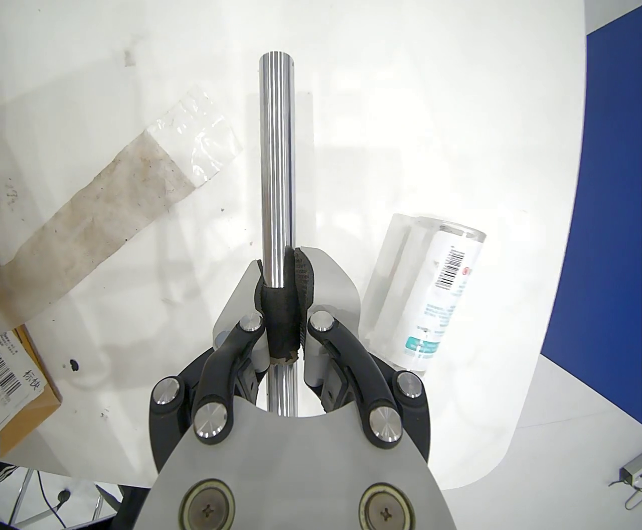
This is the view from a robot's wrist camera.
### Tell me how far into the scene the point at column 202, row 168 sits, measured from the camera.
0.157 m

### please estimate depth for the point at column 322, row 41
0.139 m

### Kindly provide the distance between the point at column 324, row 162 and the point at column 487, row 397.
0.232 m

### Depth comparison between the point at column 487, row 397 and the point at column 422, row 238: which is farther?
the point at column 487, row 397

